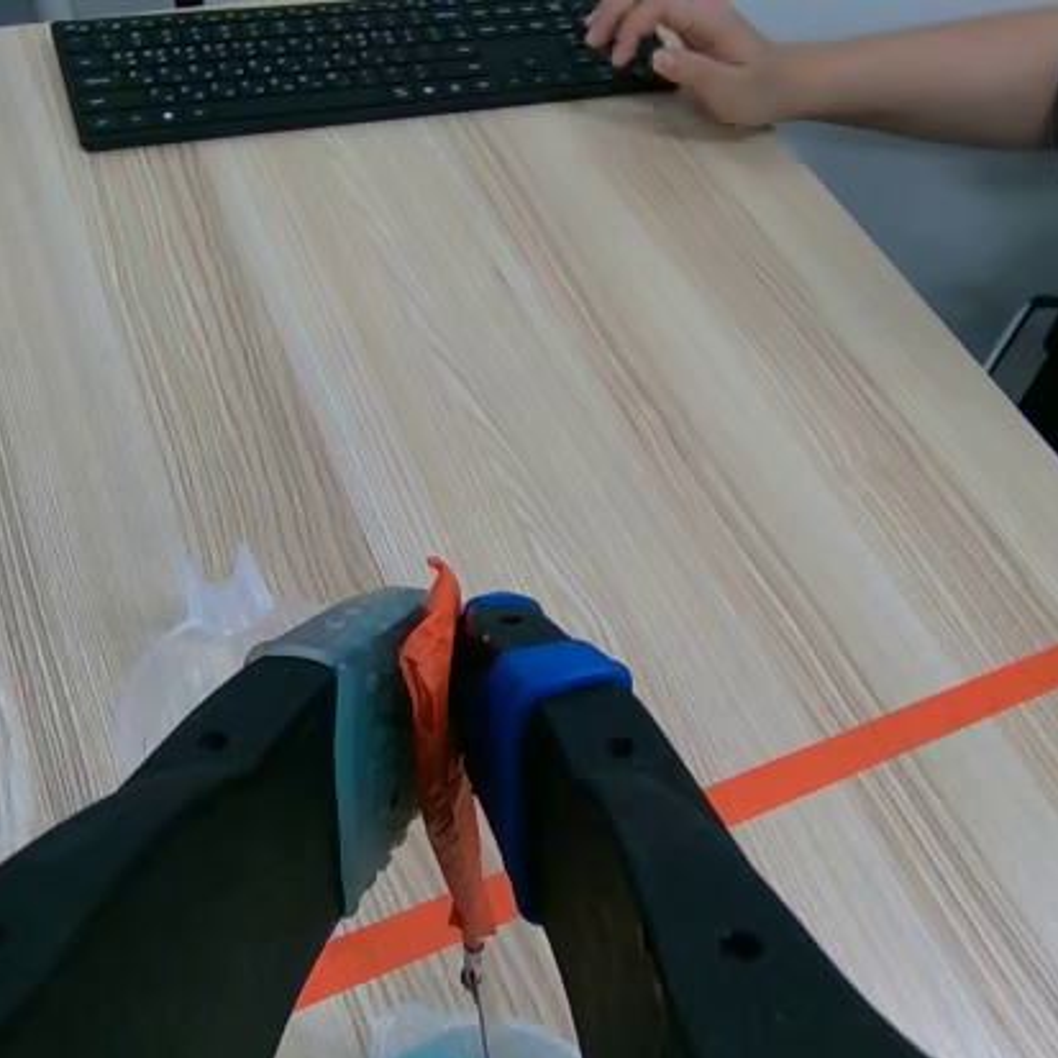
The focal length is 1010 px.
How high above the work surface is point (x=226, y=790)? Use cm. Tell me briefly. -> Its height is 32.9 centimetres.
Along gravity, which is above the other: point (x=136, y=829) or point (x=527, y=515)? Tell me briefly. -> Point (x=136, y=829) is higher.
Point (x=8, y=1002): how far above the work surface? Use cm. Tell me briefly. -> It's 34.2 centimetres up.
